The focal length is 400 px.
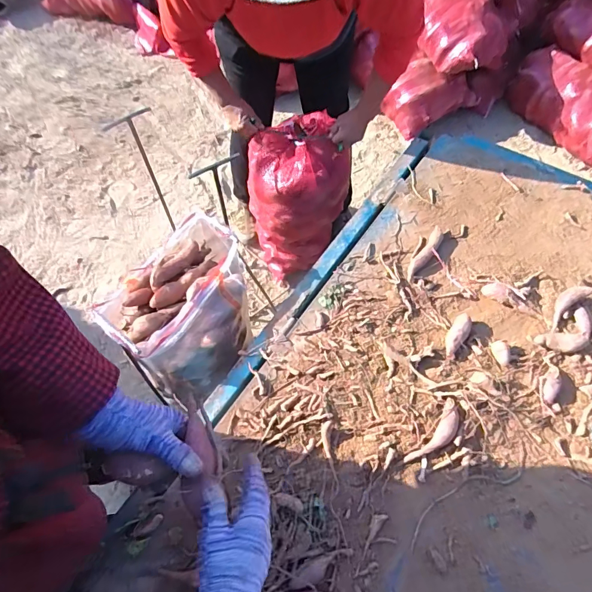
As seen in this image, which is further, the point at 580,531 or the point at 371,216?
the point at 371,216

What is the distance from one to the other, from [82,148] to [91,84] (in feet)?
1.816

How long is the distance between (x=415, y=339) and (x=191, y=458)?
20.62 inches

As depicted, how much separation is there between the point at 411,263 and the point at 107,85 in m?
2.345

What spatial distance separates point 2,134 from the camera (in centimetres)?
215.3

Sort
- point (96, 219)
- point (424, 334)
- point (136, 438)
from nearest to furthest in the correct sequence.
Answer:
point (136, 438), point (424, 334), point (96, 219)

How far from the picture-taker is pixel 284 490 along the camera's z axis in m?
0.658

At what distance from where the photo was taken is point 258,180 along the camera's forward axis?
1.224 m

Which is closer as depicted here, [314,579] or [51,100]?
[314,579]

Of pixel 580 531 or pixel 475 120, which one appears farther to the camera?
pixel 475 120

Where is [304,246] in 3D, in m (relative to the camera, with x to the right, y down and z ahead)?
(0.032, -0.186, 1.471)

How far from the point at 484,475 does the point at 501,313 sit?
328mm

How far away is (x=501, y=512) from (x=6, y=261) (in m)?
0.781

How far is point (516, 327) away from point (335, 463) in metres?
0.461

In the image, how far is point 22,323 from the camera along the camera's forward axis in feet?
1.268

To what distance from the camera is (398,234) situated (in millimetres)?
930

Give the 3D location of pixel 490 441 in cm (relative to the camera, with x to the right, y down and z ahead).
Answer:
(34.5, 25.9, 70.3)

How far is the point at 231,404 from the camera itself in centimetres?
76.8

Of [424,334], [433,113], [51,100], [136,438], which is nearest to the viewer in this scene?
[136,438]

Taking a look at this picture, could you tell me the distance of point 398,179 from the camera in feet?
3.349

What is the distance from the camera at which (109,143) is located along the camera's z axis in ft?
6.690

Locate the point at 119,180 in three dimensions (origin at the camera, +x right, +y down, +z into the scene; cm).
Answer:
(-87.5, -57.0, 195.6)

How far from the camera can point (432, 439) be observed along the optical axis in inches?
26.88
